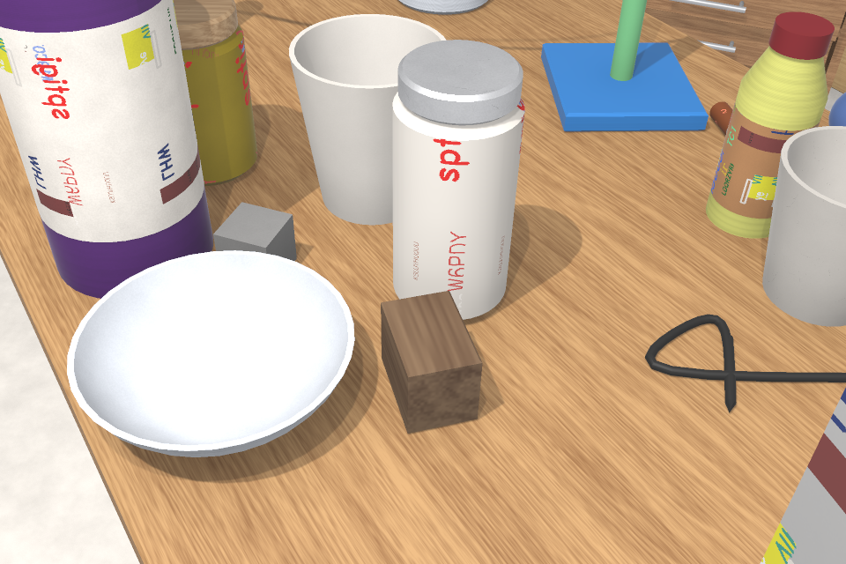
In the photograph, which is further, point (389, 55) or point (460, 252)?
point (389, 55)

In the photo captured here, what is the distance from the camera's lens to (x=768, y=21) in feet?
5.502

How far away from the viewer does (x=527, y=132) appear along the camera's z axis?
626mm

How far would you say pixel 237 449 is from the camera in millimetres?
379

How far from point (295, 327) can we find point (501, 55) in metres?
0.169

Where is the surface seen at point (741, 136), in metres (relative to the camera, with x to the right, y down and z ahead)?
(0.180, -0.082, 0.508)

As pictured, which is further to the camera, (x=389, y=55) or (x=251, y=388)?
(x=389, y=55)

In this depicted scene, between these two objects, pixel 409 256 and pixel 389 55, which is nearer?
pixel 409 256

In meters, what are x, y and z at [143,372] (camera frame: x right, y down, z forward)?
(-0.137, 0.044, 0.440)

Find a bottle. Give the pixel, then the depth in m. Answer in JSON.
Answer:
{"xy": [768, 121], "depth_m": 0.491}

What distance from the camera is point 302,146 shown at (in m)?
0.607

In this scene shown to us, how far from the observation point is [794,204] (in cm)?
44.8

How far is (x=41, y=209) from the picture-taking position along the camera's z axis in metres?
0.465

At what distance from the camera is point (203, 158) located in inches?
21.63

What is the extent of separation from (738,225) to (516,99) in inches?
7.95

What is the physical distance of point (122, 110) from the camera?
41.9 centimetres

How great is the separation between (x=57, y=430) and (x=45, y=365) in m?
0.161

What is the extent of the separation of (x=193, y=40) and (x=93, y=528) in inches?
41.13
